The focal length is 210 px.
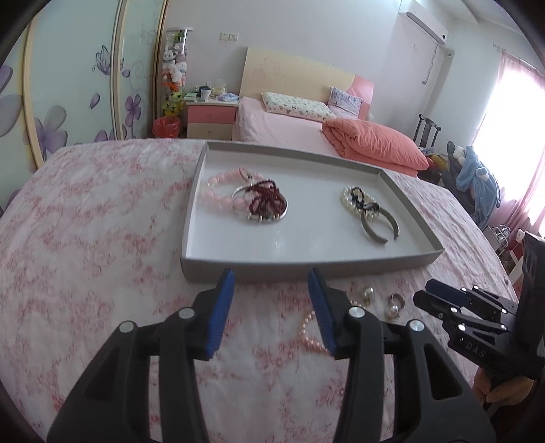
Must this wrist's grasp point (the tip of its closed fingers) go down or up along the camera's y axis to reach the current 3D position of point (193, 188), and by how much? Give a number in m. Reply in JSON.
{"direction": "up", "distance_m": 0.070}

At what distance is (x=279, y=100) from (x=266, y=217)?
1755 mm

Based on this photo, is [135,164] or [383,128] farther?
[383,128]

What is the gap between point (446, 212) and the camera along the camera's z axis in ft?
1.312

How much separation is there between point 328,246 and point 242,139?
1193 millimetres

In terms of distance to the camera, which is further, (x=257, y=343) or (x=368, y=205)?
(x=368, y=205)

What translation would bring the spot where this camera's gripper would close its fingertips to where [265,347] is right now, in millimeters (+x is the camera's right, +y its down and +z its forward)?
(-5, 60, 9)

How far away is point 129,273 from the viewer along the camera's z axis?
0.152 metres

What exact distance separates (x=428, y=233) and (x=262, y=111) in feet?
5.319

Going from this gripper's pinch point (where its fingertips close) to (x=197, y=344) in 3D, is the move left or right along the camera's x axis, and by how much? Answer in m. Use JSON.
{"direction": "left", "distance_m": 0.026}

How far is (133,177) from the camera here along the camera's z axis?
0.244m

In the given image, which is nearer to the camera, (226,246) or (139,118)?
(226,246)

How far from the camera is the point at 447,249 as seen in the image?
0.937 feet

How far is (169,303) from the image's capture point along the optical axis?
14.6 cm

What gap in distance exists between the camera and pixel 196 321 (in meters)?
0.073

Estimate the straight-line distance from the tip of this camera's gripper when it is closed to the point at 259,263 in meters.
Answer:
0.025

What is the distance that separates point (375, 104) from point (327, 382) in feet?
9.341

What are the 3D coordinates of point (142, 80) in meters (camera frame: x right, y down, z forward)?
(-1.089, -1.194, 1.202)

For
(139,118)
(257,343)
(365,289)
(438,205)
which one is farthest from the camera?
(139,118)

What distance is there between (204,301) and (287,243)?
0.466ft

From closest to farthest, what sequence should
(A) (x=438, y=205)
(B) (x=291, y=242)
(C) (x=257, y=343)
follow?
1. (C) (x=257, y=343)
2. (B) (x=291, y=242)
3. (A) (x=438, y=205)

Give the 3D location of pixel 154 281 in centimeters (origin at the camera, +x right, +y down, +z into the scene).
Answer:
(-10.0, 5.1, 15.5)

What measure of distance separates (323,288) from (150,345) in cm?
8.1

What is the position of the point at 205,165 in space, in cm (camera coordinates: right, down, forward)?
(-9.5, -8.3, 28.5)

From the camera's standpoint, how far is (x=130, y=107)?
3.818 ft

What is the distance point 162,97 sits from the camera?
1.555 m

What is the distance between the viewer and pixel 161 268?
16.6cm
